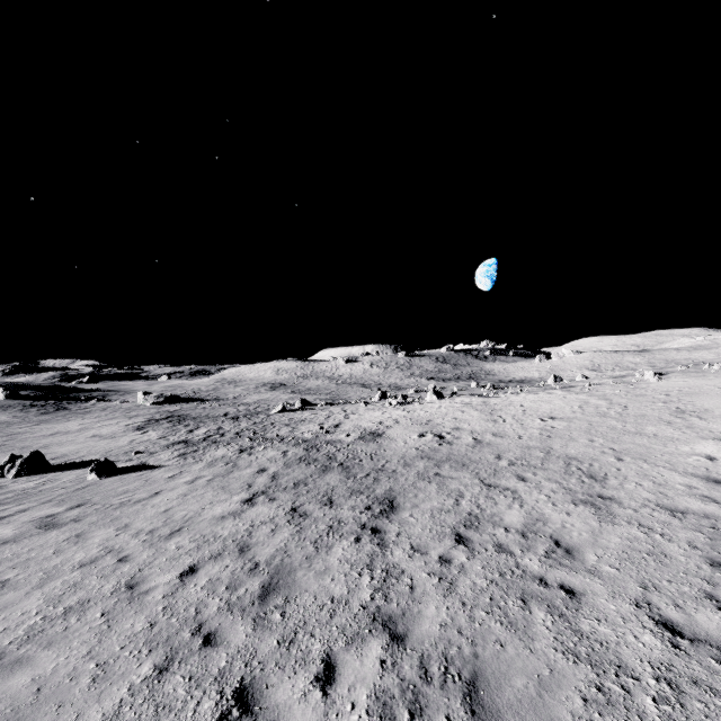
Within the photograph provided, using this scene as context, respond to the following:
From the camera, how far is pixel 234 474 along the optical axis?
48.0ft

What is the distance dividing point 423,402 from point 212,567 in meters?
26.9

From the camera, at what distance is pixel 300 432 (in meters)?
24.2

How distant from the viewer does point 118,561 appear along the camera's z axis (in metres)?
8.16

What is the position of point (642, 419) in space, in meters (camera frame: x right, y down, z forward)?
(11.57, 2.43, 14.78)

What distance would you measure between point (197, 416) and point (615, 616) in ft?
144

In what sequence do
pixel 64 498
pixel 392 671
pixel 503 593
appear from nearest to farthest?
pixel 392 671 < pixel 503 593 < pixel 64 498

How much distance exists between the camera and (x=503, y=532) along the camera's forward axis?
26.5 ft

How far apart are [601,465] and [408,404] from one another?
22.0 metres

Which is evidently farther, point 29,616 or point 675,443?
point 675,443

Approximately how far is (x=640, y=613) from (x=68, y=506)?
1609cm

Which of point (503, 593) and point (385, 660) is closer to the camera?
point (385, 660)

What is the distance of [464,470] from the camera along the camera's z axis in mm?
12383

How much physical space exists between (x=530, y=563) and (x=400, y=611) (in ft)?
9.03

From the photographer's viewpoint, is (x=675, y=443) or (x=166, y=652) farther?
(x=675, y=443)

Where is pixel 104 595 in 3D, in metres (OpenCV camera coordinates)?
(-4.88, 4.48, 6.87)

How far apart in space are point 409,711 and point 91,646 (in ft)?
16.3

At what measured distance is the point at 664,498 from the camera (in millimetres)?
8648

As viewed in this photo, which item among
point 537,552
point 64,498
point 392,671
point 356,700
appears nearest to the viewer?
point 356,700

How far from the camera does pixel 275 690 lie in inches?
182

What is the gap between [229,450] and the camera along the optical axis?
2023 cm

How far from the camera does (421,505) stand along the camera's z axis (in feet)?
32.5

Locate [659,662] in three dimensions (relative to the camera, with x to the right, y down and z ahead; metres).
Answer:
(3.76, 3.80, 4.53)
